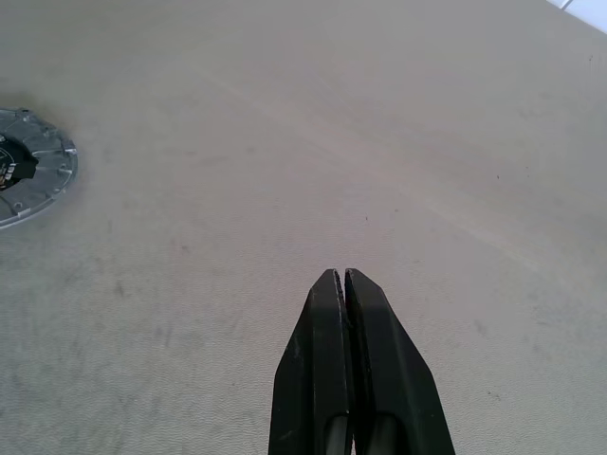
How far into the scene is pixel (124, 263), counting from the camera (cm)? 19.4
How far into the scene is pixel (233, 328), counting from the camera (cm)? 19.1
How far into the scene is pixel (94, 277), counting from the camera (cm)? 18.6
